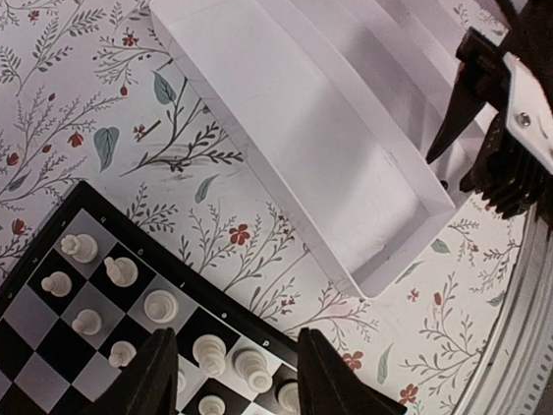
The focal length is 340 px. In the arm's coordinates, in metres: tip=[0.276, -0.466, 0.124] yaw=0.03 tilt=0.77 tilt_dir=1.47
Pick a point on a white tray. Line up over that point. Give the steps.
White tray: at (264, 36)
Going straight down, the gripper lands at: (218, 313)
Offset right in the image ≈ 0.036 m
Offset up in the image ≈ 0.216 m
Image right, in the arm's axes = (cos(yaw), sin(yaw)) = (cos(0.03), sin(0.03)) = (1.000, 0.030)
Image up, in the arm's axes = (-sin(yaw), cos(yaw)) = (-0.030, 1.000)
Move = offset right × image right + offset up × image up = 0.036 × (1.000, 0.030) + 0.216 × (-0.030, 1.000) = (0.030, 0.217) m
New position = tip + move = (0.276, -0.466) + (0.030, 0.217) = (0.306, -0.249) m
Distance to move = √(0.030² + 0.217²) = 0.219 m
Lined up before moving (within 0.02 m)? 0.219 ≥ 0.02, so no
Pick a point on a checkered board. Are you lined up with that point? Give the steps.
Checkered board: at (22, 363)
Going straight down, the gripper lands at: (218, 313)
Offset right in the image ≈ -0.129 m
Offset up in the image ≈ -0.045 m
Image right, in the arm's axes = (cos(yaw), sin(yaw)) = (cos(0.03), sin(0.03)) = (1.000, 0.030)
Image up, in the arm's axes = (-sin(yaw), cos(yaw)) = (-0.030, 1.000)
Move = offset right × image right + offset up × image up = -0.129 × (1.000, 0.030) + (-0.045) × (-0.030, 1.000) = (-0.128, -0.049) m
New position = tip + move = (0.276, -0.466) + (-0.128, -0.049) = (0.148, -0.515) m
Distance to move = √((-0.128)² + (-0.049)²) = 0.137 m
Lined up (within 0.02 m)? 0.137 ≥ 0.02, so no
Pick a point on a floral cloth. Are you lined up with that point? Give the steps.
Floral cloth: at (55, 89)
Going straight down, the gripper lands at: (218, 313)
Offset right in the image ≈ -0.134 m
Offset up in the image ≈ 0.160 m
Image right, in the arm's axes = (cos(yaw), sin(yaw)) = (cos(0.03), sin(0.03)) = (1.000, 0.030)
Image up, in the arm's axes = (-sin(yaw), cos(yaw)) = (-0.030, 1.000)
Move = offset right × image right + offset up × image up = -0.134 × (1.000, 0.030) + 0.160 × (-0.030, 1.000) = (-0.139, 0.156) m
New position = tip + move = (0.276, -0.466) + (-0.139, 0.156) = (0.137, -0.310) m
Distance to move = √((-0.139)² + 0.156²) = 0.209 m
Lined up (within 0.02 m)? 0.209 ≥ 0.02, so no
